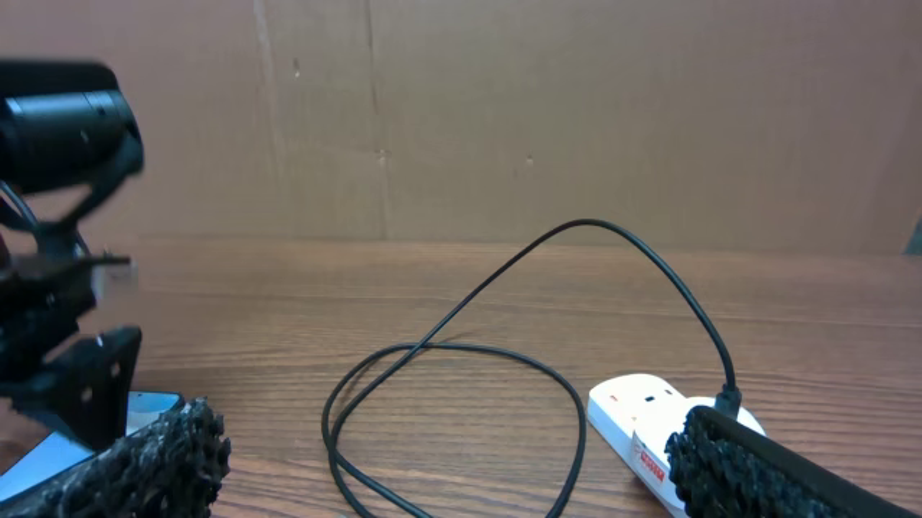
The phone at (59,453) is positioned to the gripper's left.
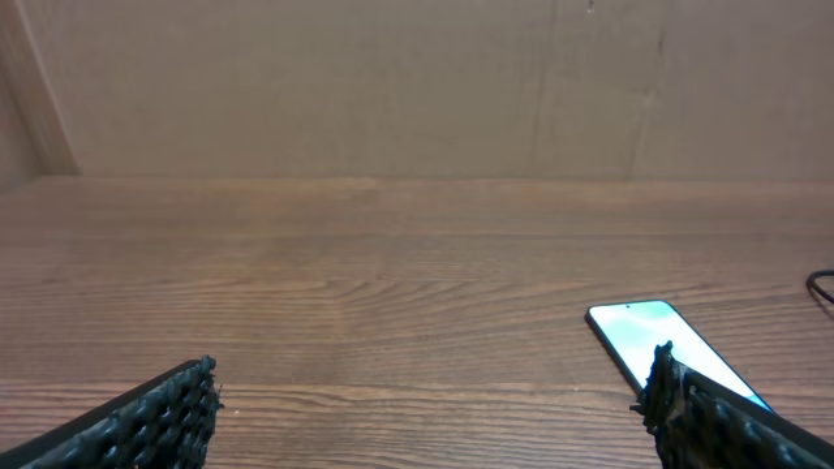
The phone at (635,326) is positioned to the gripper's right.
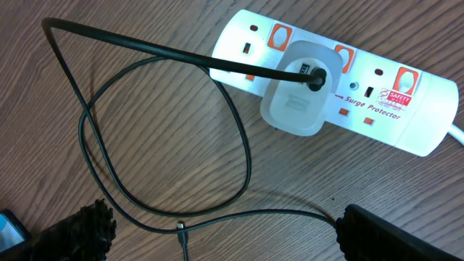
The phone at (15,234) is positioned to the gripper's left.
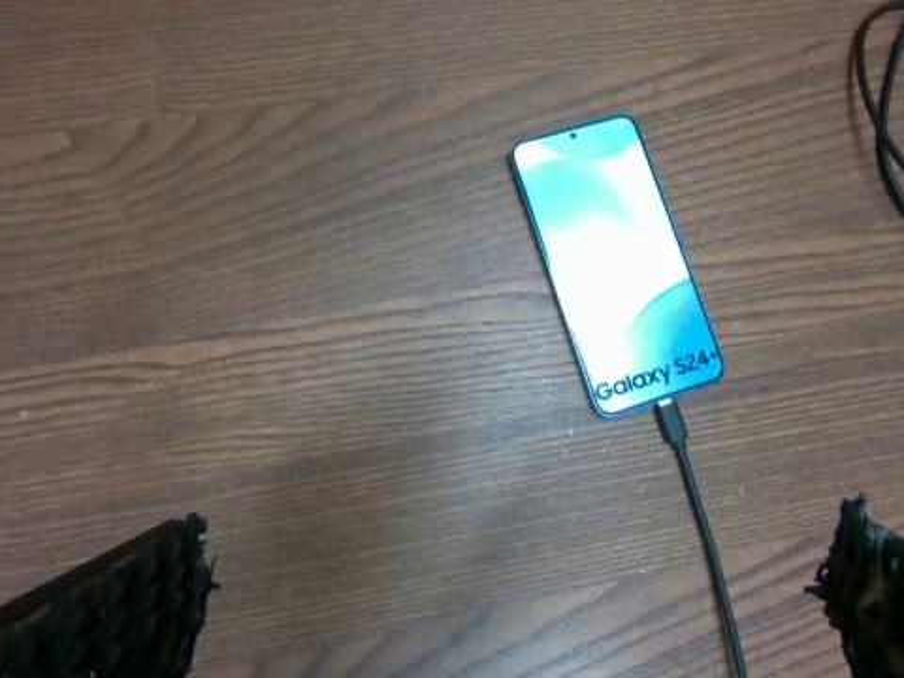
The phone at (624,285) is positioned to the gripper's right.
